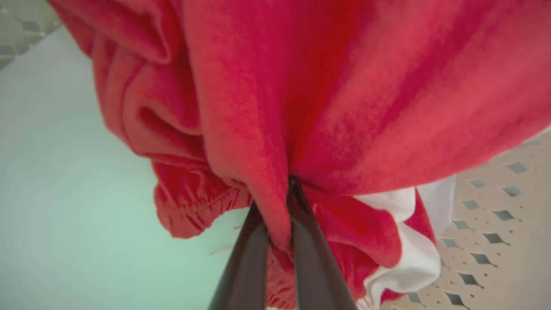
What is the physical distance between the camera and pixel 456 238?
266 mm

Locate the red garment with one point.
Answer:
(344, 86)

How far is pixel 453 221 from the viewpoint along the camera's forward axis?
11.04 inches

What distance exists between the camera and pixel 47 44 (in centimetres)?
7.0

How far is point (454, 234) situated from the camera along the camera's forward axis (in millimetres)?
270
